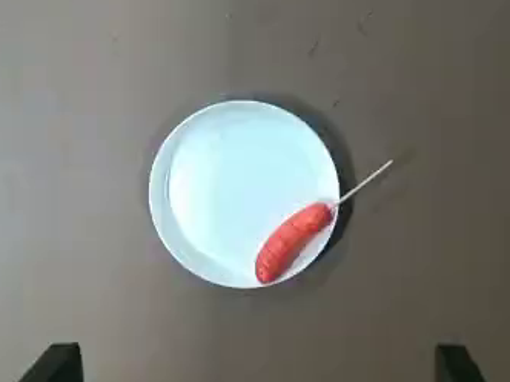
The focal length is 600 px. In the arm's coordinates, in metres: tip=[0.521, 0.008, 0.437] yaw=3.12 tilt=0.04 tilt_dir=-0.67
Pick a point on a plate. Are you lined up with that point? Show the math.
Plate: pixel (223, 186)
Going straight down, the gripper lands at: (302, 157)
Gap right in the picture ~ -0.078 m
Gap up in the picture ~ -0.029 m
Picture right, in the arm's axes = (cos(yaw), sin(yaw)) = (cos(3.12), sin(3.12)) = (-1.000, 0.022)
Picture up, in the arm's axes = (-sin(yaw), cos(yaw)) = (-0.022, -1.000)
Move = gap right * picture right + gap up * picture up = -0.078 * (-1.000, 0.022) + (-0.029) * (-0.022, -1.000) = (0.079, 0.027) m
Goal = tip + move = (0.521, 0.008) + (0.079, 0.027) = (0.600, 0.035) m
Distance to move = sqrt(0.079**2 + 0.027**2) = 0.083 m
Lined up (within 0.02 m)? 0.083 >= 0.02, so no
